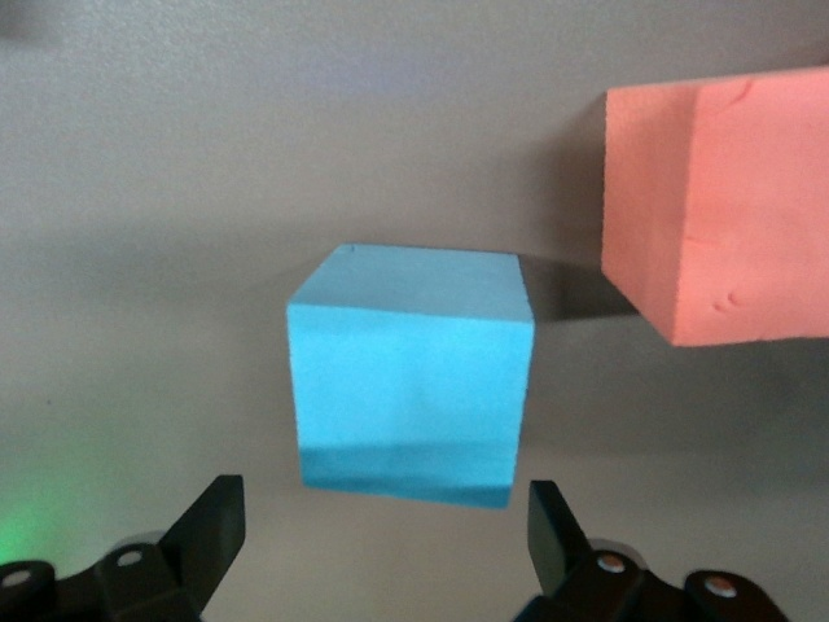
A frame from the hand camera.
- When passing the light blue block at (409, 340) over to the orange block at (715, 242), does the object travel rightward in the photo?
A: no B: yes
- B
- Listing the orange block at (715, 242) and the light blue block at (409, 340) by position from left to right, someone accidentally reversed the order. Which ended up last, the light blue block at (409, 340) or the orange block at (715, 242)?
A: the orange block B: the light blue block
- B
